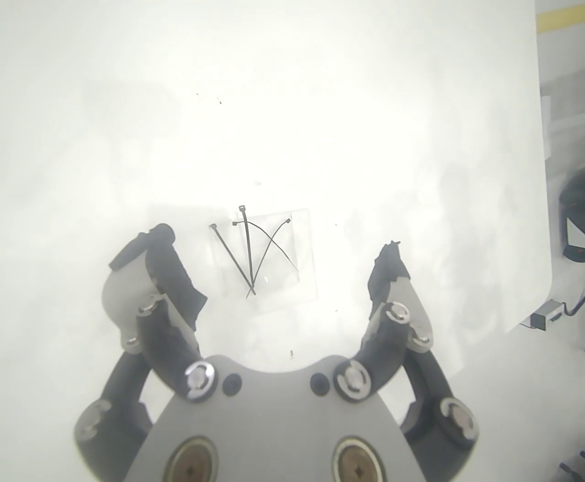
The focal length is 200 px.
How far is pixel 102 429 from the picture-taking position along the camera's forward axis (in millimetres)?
59

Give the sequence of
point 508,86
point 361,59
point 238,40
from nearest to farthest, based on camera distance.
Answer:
point 238,40 → point 361,59 → point 508,86

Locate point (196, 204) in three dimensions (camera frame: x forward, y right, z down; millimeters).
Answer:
(204, -85, -35)

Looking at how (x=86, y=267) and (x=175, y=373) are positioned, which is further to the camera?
(x=86, y=267)

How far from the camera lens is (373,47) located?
0.780ft

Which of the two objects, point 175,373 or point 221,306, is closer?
point 175,373

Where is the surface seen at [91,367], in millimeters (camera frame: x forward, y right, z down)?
(193, -180, 121)

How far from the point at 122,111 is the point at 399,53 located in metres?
0.312

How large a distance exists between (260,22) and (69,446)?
0.451 m

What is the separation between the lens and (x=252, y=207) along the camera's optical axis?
0.722 feet

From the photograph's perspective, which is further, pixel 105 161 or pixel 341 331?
pixel 341 331

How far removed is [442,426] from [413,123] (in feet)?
1.044

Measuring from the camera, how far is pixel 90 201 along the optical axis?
180 millimetres

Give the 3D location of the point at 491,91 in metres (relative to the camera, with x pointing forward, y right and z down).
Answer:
(0.298, 0.306, -0.216)

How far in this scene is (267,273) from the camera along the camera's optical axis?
233 millimetres

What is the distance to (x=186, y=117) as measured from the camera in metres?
0.194

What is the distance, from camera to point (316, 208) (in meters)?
0.242

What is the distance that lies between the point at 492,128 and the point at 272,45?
0.346 meters

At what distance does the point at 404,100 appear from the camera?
25.8 centimetres

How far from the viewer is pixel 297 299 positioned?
248 millimetres

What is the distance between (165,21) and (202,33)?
3.1cm

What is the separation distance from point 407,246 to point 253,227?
22.1cm

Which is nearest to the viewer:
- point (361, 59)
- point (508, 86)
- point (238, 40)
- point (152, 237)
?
point (152, 237)
